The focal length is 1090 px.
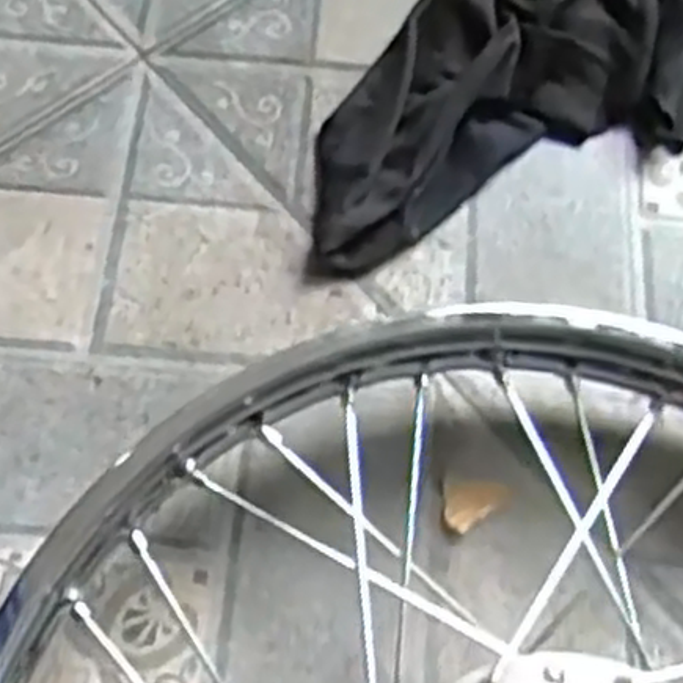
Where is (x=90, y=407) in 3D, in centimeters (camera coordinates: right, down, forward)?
(-12.0, 3.1, 52.6)

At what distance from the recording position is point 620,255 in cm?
56.7

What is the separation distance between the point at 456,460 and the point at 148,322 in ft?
0.542

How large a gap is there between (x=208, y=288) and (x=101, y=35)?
0.579 ft

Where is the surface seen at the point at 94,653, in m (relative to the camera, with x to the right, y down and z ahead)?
(-0.107, 0.135, 0.482)

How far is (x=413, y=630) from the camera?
0.477 meters

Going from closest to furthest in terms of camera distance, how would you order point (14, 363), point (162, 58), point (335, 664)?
point (335, 664), point (14, 363), point (162, 58)

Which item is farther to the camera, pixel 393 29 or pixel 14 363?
pixel 393 29

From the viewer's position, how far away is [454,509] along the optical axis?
0.504 metres

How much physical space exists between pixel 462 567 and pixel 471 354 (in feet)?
0.325

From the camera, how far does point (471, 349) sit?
1.580 ft

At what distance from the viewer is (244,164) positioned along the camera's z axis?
580 mm

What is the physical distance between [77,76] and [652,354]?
1.127ft

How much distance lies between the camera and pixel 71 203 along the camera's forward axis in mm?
568

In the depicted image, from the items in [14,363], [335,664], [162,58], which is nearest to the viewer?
[335,664]

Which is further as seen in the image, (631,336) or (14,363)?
(14,363)

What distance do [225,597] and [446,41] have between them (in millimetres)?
313

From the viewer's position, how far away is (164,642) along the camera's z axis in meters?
0.484

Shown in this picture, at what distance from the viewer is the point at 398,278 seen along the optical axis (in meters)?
0.554

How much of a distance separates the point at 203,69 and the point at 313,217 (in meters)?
0.112

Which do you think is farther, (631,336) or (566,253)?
(566,253)

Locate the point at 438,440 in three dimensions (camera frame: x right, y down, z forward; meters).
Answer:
(0.046, 0.047, 0.526)

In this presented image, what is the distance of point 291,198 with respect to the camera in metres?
0.571
